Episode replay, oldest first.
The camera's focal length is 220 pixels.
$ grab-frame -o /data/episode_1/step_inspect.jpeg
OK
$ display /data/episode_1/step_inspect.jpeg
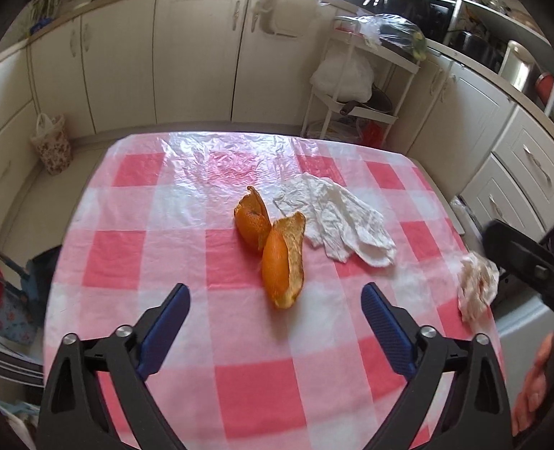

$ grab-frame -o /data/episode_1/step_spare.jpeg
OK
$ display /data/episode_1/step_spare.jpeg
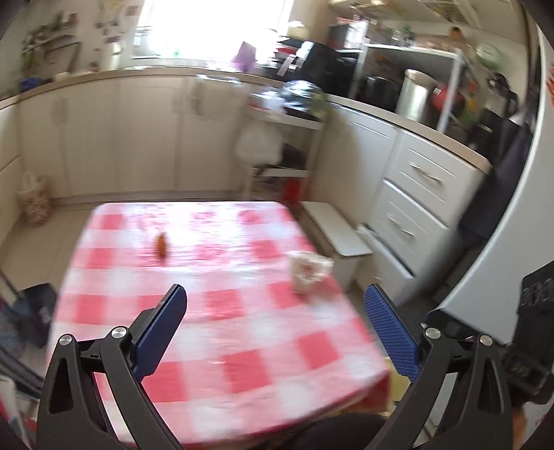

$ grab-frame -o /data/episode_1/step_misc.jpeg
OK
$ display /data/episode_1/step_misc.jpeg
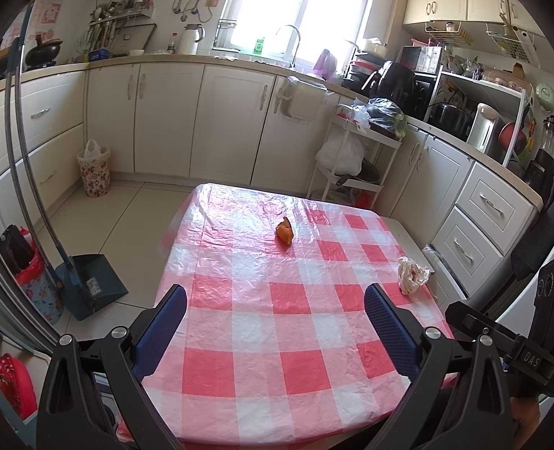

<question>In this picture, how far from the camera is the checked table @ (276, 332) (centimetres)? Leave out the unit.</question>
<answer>25.9</answer>
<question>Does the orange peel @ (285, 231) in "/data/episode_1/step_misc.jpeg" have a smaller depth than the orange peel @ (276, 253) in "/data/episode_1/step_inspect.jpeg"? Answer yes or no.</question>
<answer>no</answer>
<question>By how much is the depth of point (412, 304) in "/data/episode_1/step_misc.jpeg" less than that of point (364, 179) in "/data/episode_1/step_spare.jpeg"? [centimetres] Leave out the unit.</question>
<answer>56.0</answer>
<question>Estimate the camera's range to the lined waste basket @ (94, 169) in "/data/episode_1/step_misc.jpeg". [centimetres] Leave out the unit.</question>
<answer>87.9</answer>
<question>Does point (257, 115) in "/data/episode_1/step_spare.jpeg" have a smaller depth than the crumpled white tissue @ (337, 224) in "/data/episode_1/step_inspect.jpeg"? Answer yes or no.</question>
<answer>no</answer>
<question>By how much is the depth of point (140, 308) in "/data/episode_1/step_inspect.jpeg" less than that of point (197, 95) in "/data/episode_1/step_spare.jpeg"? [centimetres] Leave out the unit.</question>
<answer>75.2</answer>
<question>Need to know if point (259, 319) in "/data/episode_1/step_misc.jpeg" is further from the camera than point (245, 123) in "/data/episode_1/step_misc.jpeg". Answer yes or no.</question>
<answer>no</answer>
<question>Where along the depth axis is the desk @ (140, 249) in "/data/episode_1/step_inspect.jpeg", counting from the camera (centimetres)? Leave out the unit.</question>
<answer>16.1</answer>
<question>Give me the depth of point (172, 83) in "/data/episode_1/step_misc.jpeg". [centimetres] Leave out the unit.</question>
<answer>88.4</answer>
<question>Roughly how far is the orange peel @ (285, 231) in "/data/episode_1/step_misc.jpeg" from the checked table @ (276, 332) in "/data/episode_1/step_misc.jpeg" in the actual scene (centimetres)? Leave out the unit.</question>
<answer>19.8</answer>
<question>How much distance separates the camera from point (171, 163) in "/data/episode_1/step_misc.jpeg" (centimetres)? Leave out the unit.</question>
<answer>116.3</answer>
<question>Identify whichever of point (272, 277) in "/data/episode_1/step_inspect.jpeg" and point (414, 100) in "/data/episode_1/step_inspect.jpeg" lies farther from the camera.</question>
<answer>point (414, 100) in "/data/episode_1/step_inspect.jpeg"</answer>
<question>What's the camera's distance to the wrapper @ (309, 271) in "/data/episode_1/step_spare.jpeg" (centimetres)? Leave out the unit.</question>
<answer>38.7</answer>
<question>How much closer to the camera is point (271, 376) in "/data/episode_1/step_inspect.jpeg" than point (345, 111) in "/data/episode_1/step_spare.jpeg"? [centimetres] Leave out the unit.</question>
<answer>82.9</answer>
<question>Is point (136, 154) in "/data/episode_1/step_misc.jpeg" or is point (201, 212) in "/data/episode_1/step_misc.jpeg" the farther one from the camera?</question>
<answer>point (136, 154) in "/data/episode_1/step_misc.jpeg"</answer>
